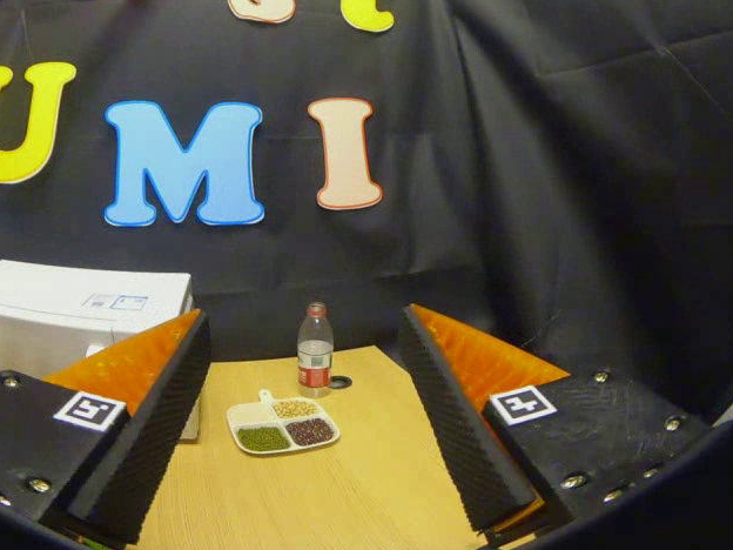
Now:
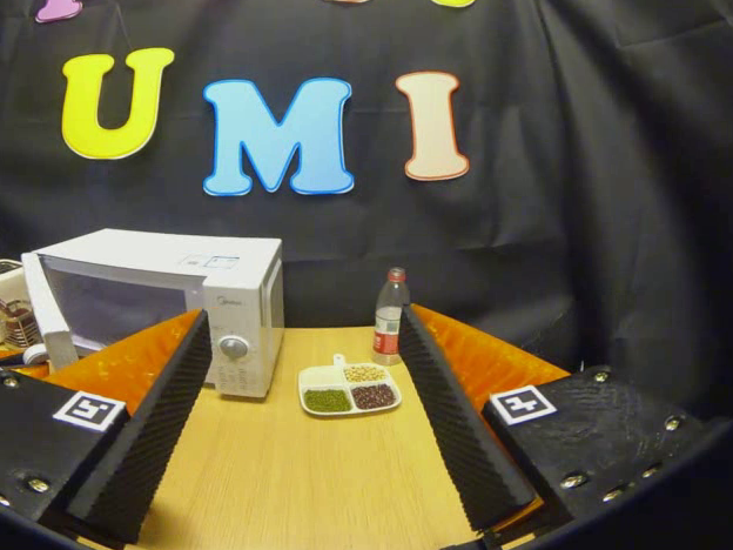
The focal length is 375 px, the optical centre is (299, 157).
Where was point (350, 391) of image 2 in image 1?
[284, 428]
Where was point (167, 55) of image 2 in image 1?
[68, 71]
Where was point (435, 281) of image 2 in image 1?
[350, 310]
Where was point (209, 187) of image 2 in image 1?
[111, 216]
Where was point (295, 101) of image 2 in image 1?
[203, 126]
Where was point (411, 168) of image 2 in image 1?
[323, 197]
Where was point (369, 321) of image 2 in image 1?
[291, 356]
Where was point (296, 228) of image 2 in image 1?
[204, 261]
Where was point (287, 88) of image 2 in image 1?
[194, 112]
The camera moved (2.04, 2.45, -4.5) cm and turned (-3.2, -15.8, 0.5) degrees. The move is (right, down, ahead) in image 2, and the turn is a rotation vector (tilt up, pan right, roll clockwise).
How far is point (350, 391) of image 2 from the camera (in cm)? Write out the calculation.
Same point in image 1: (284, 428)
Lens distortion: too large to triangulate
Estimated depth ≈ 47.2 cm
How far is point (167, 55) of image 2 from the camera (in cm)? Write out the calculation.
Same point in image 1: (68, 71)
Lens distortion: too large to triangulate
Estimated depth ≈ 84.3 cm
